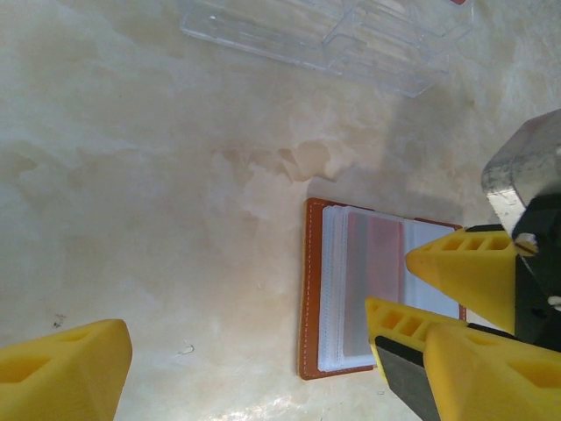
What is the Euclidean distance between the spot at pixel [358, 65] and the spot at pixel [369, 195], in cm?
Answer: Roughly 9.8 cm.
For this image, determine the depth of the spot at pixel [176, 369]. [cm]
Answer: Approximately 16.1 cm.
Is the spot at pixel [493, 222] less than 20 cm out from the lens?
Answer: No.
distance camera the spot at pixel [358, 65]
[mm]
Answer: Roughly 255 mm from the viewpoint.
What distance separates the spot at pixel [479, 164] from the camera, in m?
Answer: Somewhere near 0.326 m.
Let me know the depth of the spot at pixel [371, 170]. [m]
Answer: Somewhere near 0.247 m.
